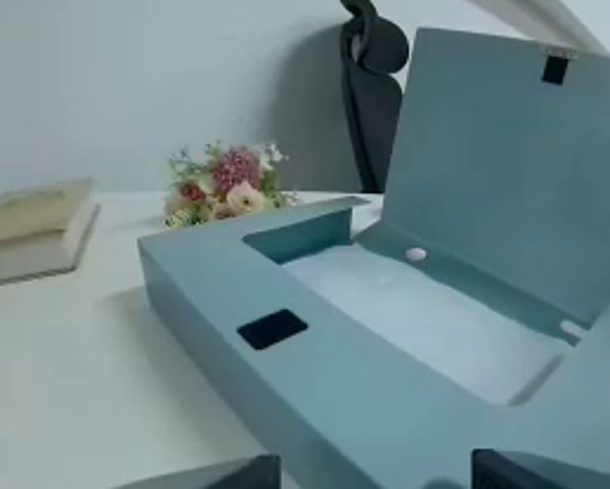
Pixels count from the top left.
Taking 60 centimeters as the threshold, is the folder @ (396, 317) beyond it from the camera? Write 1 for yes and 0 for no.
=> 0
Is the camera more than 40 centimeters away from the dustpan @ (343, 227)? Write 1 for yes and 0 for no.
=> Dustpan not found.
